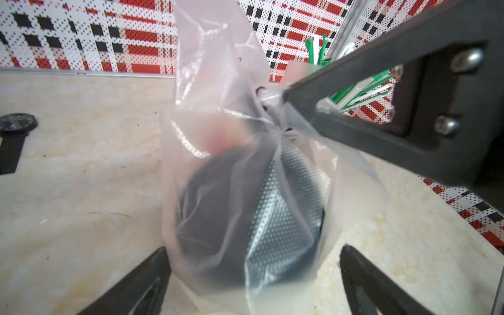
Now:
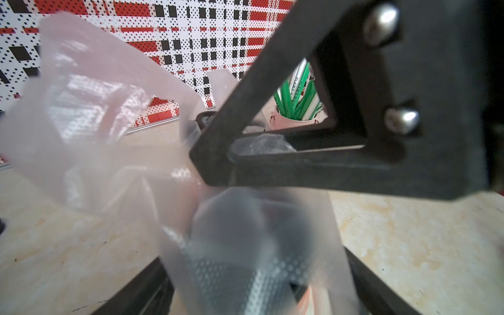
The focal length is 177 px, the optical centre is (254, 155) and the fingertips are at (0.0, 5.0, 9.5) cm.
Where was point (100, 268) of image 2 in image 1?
[116, 186]
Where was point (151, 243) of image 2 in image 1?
[165, 179]
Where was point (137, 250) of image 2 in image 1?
[151, 182]
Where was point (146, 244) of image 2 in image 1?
[159, 179]
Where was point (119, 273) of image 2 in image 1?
[133, 196]
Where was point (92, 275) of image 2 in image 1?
[109, 189]
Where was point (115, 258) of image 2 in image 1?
[130, 182]
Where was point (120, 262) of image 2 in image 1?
[135, 187]
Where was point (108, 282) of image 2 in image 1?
[122, 200]
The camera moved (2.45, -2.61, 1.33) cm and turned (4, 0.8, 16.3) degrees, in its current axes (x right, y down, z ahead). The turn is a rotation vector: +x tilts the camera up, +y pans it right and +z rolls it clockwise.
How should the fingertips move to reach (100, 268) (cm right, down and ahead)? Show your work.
In image 1: (116, 186)
Lens distortion: small, but non-square pixels can throw off triangulation
Depth by eye ≈ 23.5 cm
Right of the camera ≈ -20.6 cm
Down from the camera ≈ 14.1 cm
From the fingertips = (right, down, depth) - fingertips = (-20.6, 14.1, 23.5) - (0.0, 5.0, 9.5) = (-20.6, 9.1, 14.0) cm
Between the fingers? no
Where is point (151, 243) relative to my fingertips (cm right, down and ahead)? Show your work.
In image 1: (165, 179)
Lens distortion: small, but non-square pixels can throw off triangulation
Depth by eye ≈ 26.5 cm
Right of the camera ≈ -15.5 cm
Down from the camera ≈ 12.3 cm
From the fingertips = (right, down, depth) - fingertips = (-15.5, 12.3, 26.5) - (0.0, 5.0, 9.5) = (-15.5, 7.3, 17.0) cm
Between the fingers? no
